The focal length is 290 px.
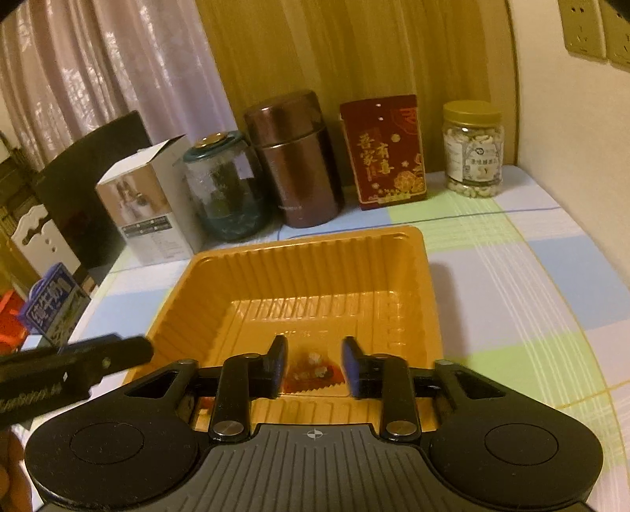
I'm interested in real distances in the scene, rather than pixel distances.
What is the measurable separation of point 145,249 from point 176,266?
0.07 metres

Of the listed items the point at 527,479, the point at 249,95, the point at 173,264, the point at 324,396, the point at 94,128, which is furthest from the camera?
the point at 94,128

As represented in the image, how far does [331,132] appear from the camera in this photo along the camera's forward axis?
0.43m

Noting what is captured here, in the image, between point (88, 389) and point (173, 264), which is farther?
point (173, 264)

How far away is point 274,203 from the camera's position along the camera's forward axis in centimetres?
45.9

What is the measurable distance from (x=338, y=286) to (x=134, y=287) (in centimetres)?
36.6

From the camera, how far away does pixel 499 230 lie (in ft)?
1.11

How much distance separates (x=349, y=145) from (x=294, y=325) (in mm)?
247

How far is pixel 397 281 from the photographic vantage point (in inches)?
11.76

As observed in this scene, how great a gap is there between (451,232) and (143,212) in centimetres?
46.0

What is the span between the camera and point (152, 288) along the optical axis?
431mm

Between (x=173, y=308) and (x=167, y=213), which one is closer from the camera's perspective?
(x=173, y=308)

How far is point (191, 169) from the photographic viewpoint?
38.7 cm

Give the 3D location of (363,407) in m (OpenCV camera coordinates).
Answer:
(0.039, 0.113, 0.226)

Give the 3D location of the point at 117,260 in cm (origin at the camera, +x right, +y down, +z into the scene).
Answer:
(-43.7, -2.4, 53.9)

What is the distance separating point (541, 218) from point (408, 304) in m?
0.28

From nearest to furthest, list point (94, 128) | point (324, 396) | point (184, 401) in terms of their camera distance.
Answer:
point (184, 401) → point (324, 396) → point (94, 128)

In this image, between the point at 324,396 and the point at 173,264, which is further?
the point at 173,264

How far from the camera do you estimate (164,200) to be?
39.3 centimetres

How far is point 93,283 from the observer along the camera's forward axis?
0.81 m

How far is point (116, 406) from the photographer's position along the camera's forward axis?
5.5 cm

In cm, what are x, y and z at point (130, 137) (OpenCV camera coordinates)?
(-54.5, -39.4, 66.9)

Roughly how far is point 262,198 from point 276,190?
31 millimetres
